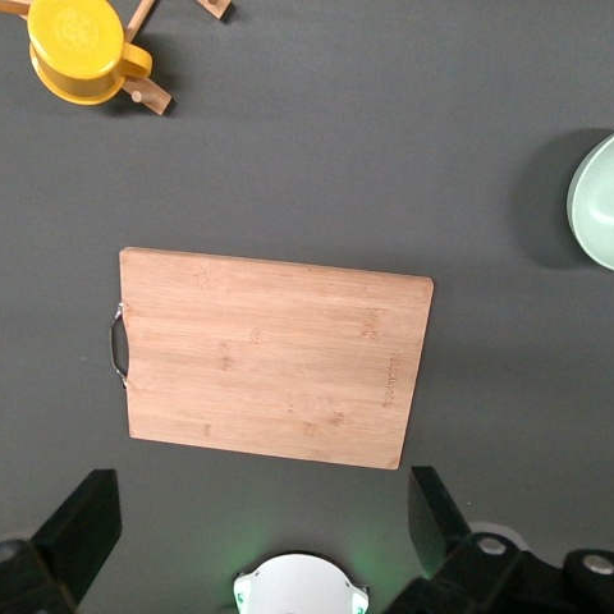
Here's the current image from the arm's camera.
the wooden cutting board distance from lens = 554 millimetres
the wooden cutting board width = 324 millimetres
